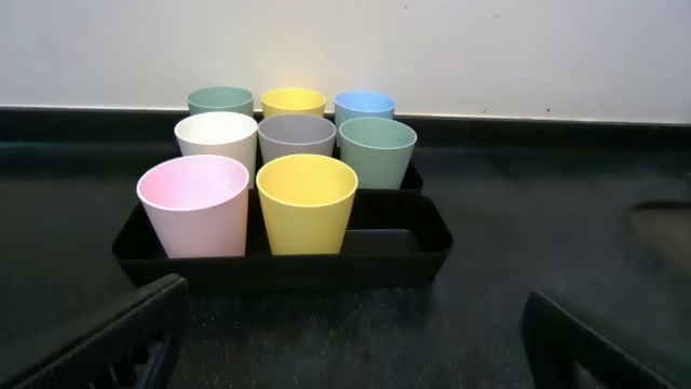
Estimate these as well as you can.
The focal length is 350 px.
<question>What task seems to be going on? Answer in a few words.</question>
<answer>Arranging cups in trays</answer>
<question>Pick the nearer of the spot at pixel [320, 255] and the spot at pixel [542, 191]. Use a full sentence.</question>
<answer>Depth-wise, of the spot at pixel [320, 255] and the spot at pixel [542, 191], the nearer is the spot at pixel [320, 255].</answer>
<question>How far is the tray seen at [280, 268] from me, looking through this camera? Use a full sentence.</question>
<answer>The tray seen at [280, 268] appears at a camera distance of 26.1 cm.</answer>
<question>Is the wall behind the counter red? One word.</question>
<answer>No</answer>
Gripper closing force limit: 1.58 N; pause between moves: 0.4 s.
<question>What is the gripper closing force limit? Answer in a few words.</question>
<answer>1.58 N</answer>
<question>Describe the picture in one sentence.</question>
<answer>Eight colourful cups stand in black trays on a dark surface in front of a pale wall, with dark gripper fingers at the bottom edge.</answer>
